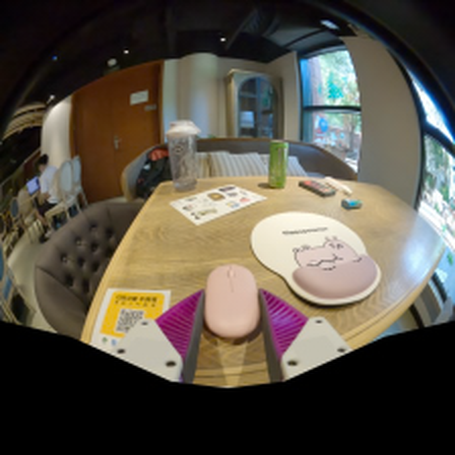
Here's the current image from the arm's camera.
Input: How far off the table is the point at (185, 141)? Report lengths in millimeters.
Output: 152
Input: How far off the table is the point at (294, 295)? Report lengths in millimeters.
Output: 0
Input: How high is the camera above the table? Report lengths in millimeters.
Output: 179
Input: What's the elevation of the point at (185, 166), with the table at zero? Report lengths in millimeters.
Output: 79
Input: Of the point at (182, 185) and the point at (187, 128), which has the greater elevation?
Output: point at (187, 128)
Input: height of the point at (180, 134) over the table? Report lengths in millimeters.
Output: 175
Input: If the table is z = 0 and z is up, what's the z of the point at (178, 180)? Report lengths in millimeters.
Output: 37
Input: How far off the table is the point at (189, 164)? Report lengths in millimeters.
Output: 83
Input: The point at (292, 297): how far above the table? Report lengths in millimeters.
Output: 0
